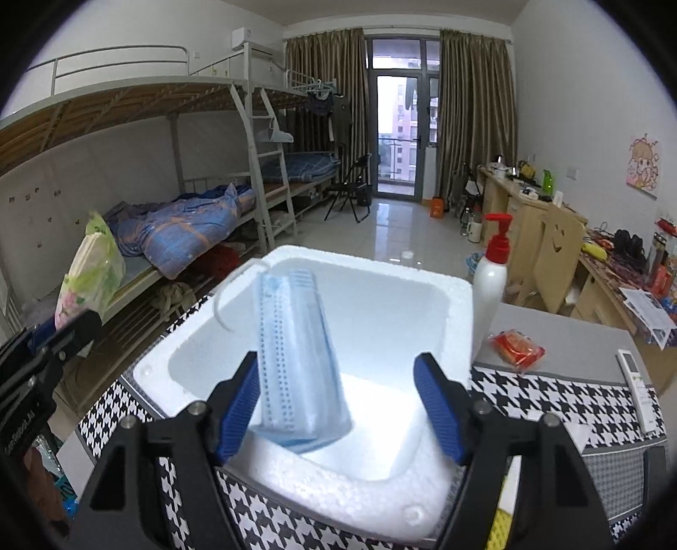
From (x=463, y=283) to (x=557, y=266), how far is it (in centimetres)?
104.5

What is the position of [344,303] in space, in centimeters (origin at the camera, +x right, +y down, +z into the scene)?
(0.5, 1.3, 21.7)

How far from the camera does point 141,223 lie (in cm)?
121.9

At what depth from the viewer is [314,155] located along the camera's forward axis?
3236mm

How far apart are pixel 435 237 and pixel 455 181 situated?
1020 millimetres

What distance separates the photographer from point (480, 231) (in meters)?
2.370

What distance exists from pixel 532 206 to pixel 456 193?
1829 millimetres

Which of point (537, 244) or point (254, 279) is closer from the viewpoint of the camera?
point (254, 279)

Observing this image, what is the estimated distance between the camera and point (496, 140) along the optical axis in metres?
2.569

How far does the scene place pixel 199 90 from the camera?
1225 millimetres

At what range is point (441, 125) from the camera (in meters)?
2.762

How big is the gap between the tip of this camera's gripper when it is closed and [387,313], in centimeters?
8.6

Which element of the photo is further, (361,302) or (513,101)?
(513,101)

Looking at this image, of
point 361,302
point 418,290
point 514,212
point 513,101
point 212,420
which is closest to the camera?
point 212,420

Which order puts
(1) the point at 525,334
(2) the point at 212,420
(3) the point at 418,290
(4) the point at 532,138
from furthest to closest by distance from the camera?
(4) the point at 532,138
(1) the point at 525,334
(3) the point at 418,290
(2) the point at 212,420

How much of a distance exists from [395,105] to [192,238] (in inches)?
131.92

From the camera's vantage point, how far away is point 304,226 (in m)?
2.764

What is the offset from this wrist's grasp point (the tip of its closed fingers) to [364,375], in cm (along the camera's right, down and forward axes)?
(2.6, 5.5, 13.3)

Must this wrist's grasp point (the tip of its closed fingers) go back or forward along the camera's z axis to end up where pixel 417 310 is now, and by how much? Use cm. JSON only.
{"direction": "forward", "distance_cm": 6.2}

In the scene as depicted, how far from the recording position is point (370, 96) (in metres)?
2.935

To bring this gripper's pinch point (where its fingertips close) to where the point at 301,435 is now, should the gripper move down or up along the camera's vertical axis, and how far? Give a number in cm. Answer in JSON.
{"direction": "down", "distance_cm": 3.4}

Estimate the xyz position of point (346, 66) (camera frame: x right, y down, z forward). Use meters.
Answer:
(0.112, -3.114, 2.643)

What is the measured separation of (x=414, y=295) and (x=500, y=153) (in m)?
3.689

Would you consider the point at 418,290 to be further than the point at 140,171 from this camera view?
No

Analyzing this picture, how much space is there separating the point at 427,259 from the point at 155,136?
2737 millimetres

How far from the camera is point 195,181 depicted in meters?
2.011

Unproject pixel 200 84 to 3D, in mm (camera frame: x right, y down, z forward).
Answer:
(-887, -1309, 1098)
